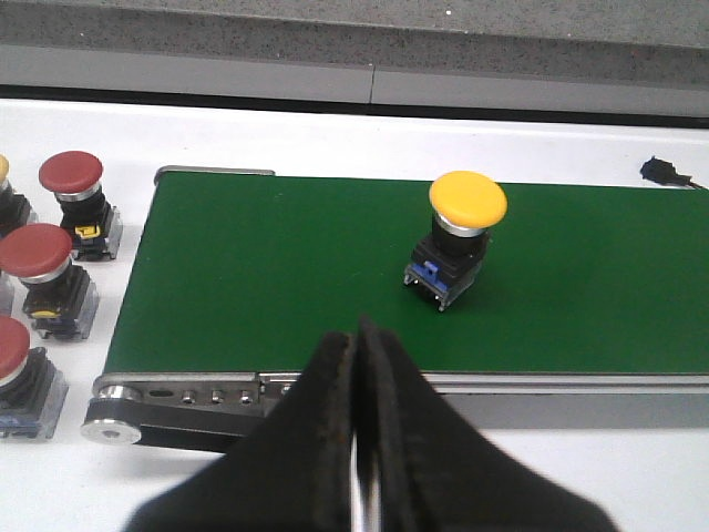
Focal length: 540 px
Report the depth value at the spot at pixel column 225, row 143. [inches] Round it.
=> 20 inches from the camera.
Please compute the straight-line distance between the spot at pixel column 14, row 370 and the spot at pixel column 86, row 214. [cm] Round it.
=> It comes to 13 centimetres.
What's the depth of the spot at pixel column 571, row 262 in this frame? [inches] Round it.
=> 14 inches, roughly.
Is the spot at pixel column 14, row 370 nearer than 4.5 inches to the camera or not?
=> Nope.
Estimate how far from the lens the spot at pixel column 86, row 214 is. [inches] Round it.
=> I'd estimate 15 inches.
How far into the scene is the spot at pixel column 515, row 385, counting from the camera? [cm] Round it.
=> 29 centimetres, roughly.
